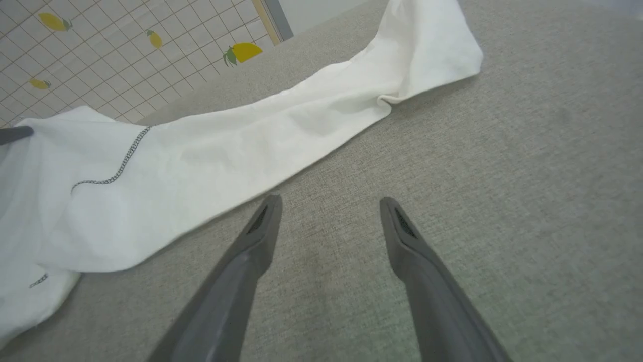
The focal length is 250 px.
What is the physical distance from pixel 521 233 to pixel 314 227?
0.310 ft

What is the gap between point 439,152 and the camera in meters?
0.139

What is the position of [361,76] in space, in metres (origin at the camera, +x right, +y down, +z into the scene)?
(0.030, -0.079, 0.189)

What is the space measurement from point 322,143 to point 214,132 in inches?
3.91

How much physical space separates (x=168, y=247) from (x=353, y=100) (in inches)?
6.14

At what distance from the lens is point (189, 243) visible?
0.155 metres

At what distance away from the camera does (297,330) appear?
0.109 meters

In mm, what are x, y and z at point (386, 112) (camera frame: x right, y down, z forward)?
(43, -45, 167)

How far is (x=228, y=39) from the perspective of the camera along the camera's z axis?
71.8 cm

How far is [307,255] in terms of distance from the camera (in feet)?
0.419

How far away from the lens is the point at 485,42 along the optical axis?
184mm

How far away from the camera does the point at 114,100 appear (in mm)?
746

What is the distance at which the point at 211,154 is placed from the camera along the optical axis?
19.3 centimetres

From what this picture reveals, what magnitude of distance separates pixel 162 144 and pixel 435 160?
224 mm

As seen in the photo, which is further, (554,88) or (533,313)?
(554,88)

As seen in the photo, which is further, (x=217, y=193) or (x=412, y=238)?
(x=217, y=193)

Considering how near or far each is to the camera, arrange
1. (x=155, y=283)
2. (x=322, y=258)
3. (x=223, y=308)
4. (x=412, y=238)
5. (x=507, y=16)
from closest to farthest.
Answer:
(x=223, y=308) → (x=412, y=238) → (x=322, y=258) → (x=155, y=283) → (x=507, y=16)

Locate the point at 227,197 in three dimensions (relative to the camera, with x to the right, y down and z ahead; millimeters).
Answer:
(-63, 12, 165)

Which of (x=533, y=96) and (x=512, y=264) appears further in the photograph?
(x=533, y=96)

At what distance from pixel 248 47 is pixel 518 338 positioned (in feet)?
2.808

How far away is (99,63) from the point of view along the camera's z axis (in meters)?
0.667

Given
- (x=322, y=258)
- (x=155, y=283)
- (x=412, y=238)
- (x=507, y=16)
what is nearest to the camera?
(x=412, y=238)

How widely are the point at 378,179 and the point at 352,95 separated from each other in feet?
0.212
